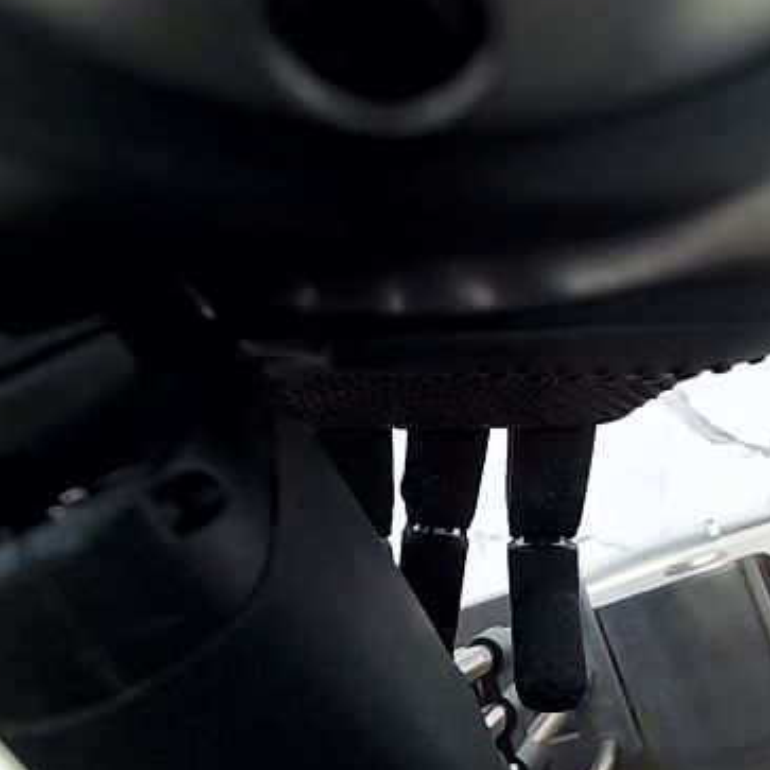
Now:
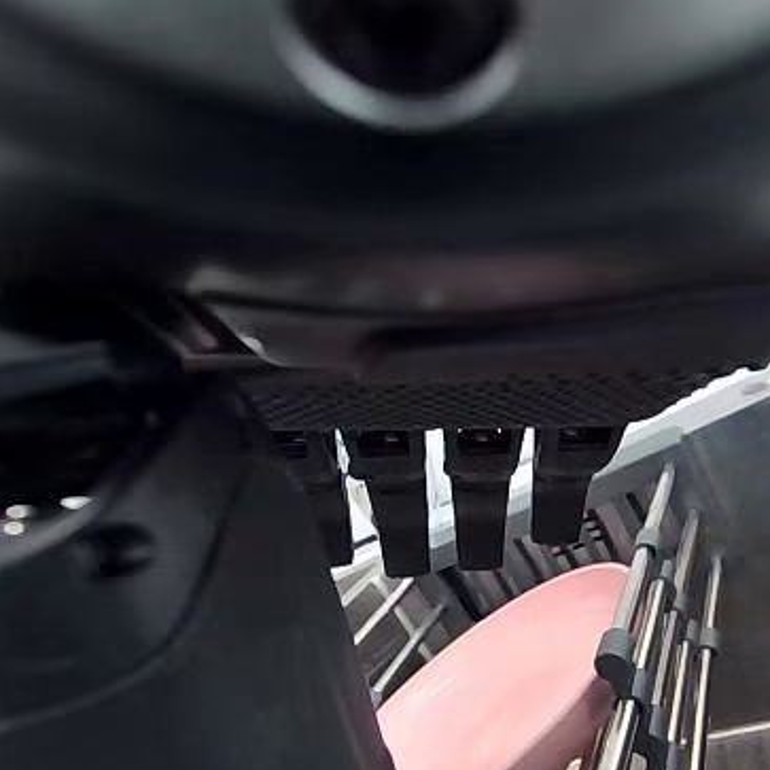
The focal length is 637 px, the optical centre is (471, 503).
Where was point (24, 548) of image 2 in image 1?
moved
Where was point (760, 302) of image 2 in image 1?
on the gripper
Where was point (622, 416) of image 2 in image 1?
on the gripper
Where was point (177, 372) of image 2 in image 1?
moved
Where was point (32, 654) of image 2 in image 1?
on the gripper
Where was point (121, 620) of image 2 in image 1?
on the gripper
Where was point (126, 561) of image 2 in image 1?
on the gripper
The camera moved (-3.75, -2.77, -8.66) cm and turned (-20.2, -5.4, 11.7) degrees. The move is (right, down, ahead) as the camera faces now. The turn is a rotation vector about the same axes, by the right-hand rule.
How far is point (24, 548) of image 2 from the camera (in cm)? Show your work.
Match in image 1: it moved, so can't triangulate
Depth ~ 4.6 cm
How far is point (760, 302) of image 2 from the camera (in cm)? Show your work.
Match in image 1: it moves with the camera, so can't triangulate
Depth ~ 5.9 cm
